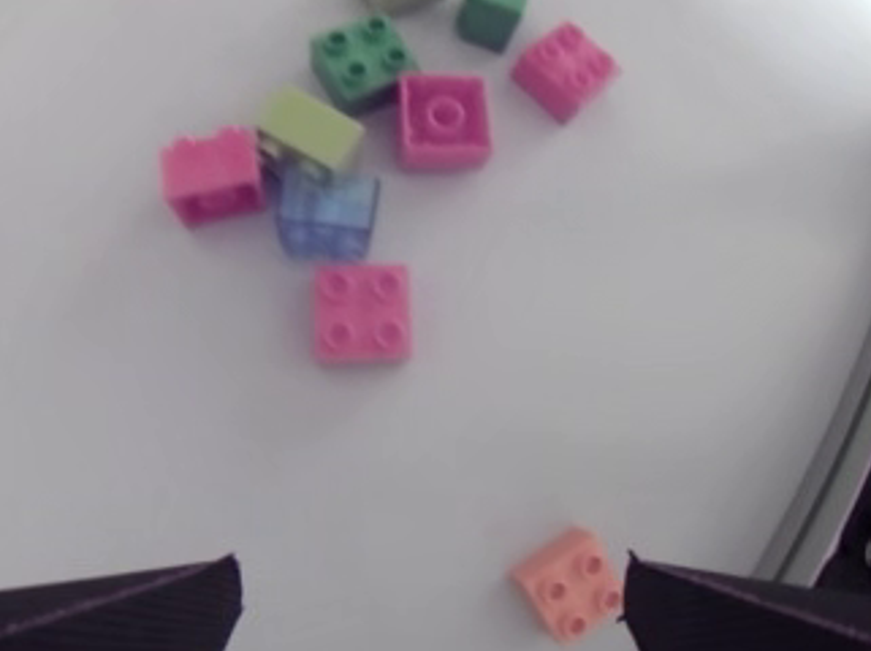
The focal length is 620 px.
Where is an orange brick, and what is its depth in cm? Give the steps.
Location: (565, 584)
Edges: (533, 610), (609, 561)
Size in pixels = sqrt((609 - 533)^2 + (610 - 561)^2) = 90 px
Actual size ≈ 3.2 cm
Distance from the camera = focal length * actual size / size in pixels = 620 * 3.2 / 90 = 22.0 cm
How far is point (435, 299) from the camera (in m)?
0.221
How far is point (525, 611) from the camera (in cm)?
22.6
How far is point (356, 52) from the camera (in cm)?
19.7
